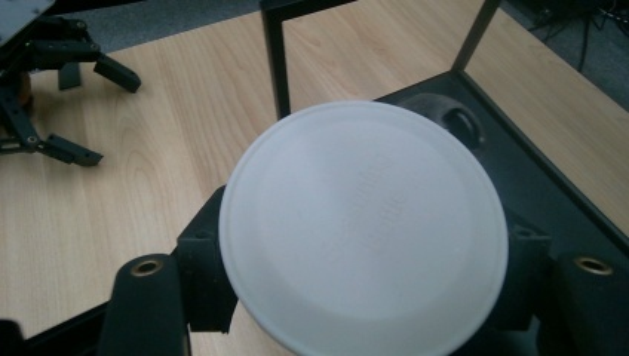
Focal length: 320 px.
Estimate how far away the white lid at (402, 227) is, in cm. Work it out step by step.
Real size ≈ 6.4 cm
Edge pixels: (220, 227), (505, 227)
Size in the image = 505 − 220 = 285 px
Depth = focal length × real size / size in the image = 320 × 6.4 / 285 = 7.2 cm
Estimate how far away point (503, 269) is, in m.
0.068
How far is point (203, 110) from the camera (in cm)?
34.7
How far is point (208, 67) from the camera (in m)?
0.378
